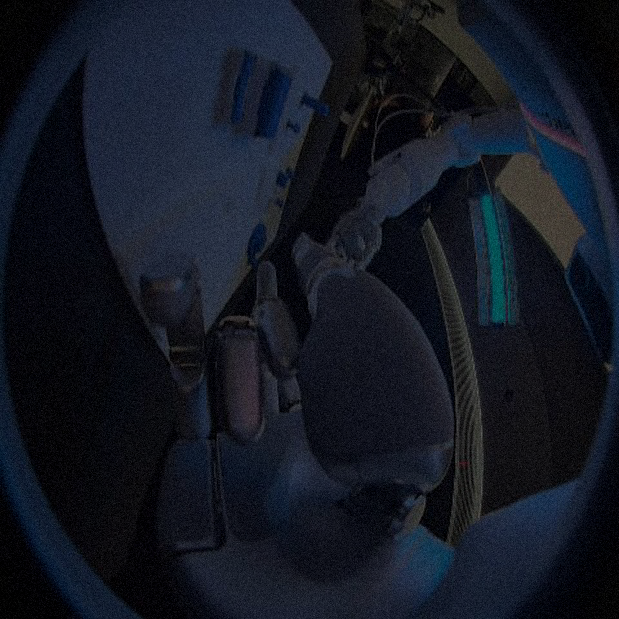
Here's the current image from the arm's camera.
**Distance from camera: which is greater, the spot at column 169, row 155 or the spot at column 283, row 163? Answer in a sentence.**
It would be the spot at column 283, row 163.

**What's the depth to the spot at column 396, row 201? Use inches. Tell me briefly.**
12.6 inches from the camera.

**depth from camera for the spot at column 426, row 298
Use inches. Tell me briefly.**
Close to 65.3 inches.

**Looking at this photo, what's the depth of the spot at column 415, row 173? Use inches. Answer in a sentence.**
The camera is 11.8 inches from the spot at column 415, row 173.

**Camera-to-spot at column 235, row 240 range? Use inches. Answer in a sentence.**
It's 9.9 inches away.

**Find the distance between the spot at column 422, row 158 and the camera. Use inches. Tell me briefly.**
11.3 inches from the camera.

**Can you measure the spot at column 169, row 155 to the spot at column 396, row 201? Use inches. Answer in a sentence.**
It comes to 15.3 inches.

